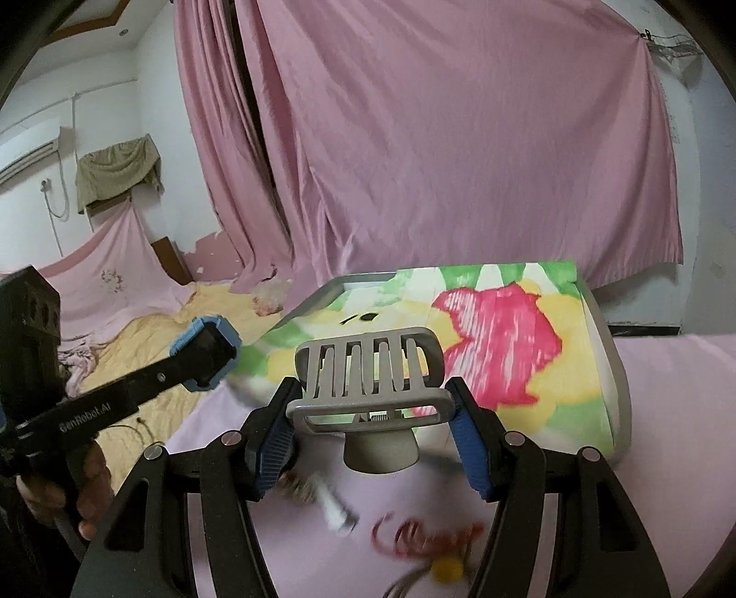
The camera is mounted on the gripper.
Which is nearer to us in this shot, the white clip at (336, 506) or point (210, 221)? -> white clip at (336, 506)
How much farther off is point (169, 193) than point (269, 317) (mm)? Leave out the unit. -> 548
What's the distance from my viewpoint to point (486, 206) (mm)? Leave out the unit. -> 816
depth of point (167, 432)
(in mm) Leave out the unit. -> 596
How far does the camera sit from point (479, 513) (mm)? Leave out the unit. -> 129
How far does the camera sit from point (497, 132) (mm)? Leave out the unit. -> 692
